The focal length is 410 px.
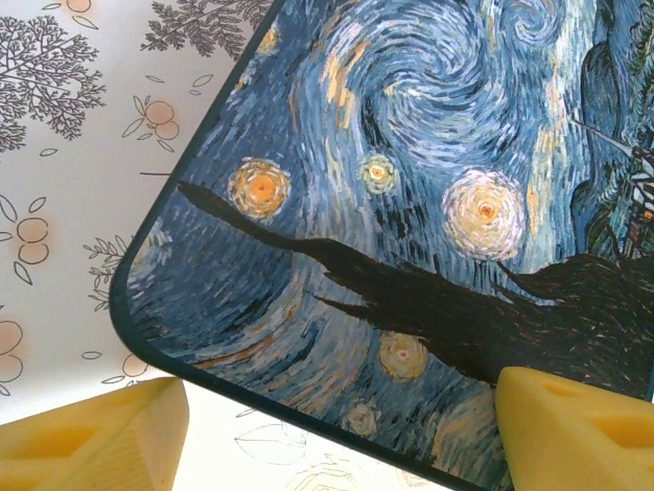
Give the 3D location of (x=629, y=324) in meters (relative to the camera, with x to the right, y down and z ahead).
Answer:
(0.079, 0.021, 0.104)

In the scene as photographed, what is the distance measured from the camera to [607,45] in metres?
0.118

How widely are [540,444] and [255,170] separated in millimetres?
78

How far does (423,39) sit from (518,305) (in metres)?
0.072

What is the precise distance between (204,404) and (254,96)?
109 millimetres

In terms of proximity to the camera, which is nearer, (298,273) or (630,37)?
(298,273)

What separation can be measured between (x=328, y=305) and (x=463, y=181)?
1.80 inches

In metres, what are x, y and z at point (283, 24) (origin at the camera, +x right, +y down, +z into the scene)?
(-0.011, -0.054, 0.099)

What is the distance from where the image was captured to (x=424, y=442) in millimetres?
91

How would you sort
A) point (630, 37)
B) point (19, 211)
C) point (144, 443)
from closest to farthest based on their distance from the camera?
point (144, 443) < point (630, 37) < point (19, 211)

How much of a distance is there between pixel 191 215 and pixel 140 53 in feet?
0.365

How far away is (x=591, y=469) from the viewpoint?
0.059 meters

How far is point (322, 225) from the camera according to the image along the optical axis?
0.091 meters

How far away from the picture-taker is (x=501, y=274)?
0.098m

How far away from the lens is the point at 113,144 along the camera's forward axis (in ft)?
0.499

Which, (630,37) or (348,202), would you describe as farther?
(630,37)

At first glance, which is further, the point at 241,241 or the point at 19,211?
the point at 19,211

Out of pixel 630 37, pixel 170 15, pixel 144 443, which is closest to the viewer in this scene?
pixel 144 443

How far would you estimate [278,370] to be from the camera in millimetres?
84

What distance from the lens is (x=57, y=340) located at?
0.138 m

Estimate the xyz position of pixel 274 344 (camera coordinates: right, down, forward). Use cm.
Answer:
(-1.1, 2.1, 8.5)

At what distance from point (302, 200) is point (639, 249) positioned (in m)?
0.091

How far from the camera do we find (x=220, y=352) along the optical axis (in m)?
0.082
